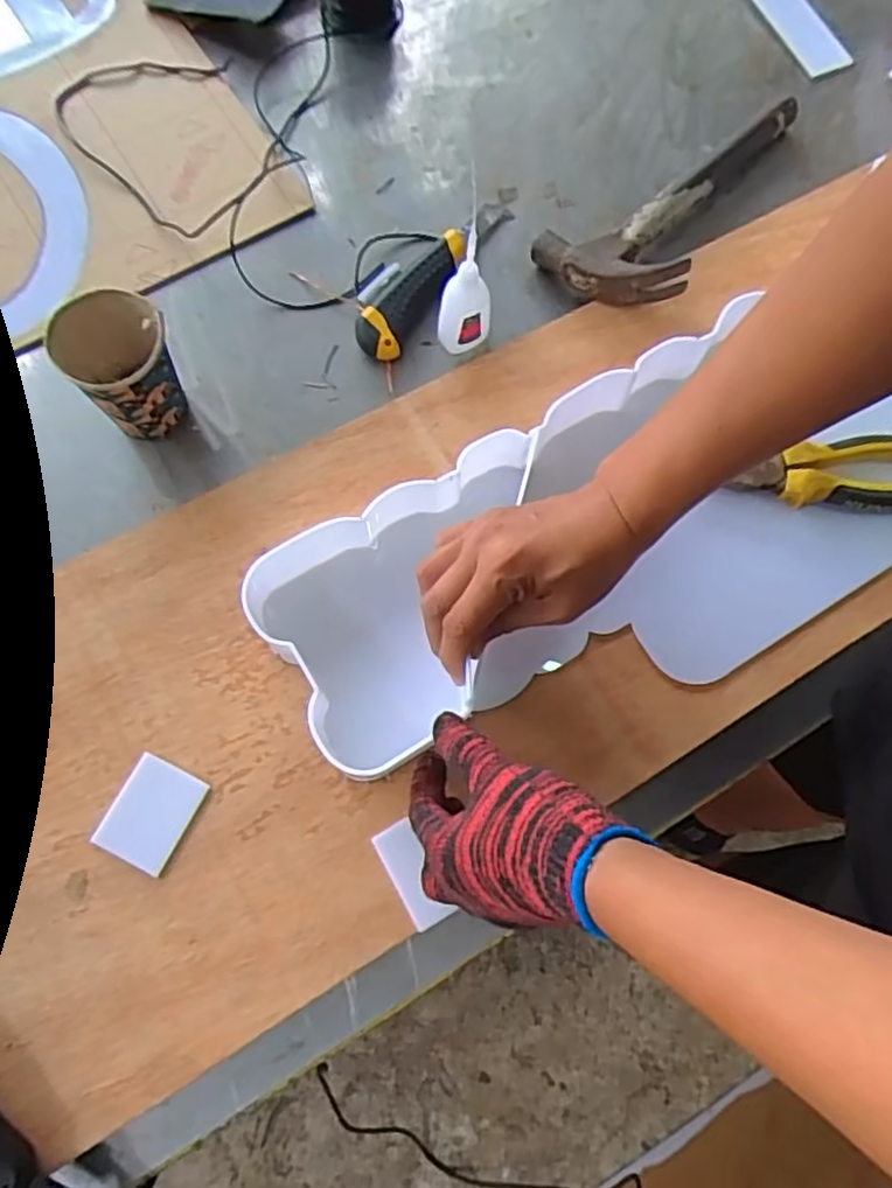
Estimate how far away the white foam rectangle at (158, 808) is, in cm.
47.8
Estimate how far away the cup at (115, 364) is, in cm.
53.6
